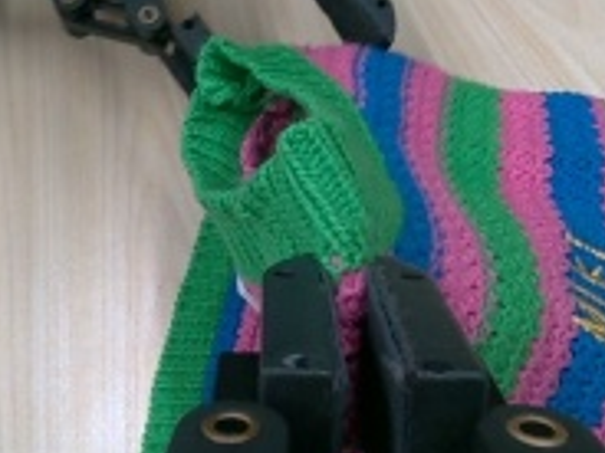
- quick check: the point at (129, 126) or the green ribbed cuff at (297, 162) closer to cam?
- The green ribbed cuff at (297, 162)
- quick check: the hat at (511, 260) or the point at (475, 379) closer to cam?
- The point at (475, 379)
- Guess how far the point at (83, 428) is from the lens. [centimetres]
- 21.7 cm
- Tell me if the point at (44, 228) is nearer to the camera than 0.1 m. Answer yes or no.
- No
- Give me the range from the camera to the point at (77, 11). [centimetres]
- 20.4 cm
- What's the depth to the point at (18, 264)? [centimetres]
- 25.9 cm
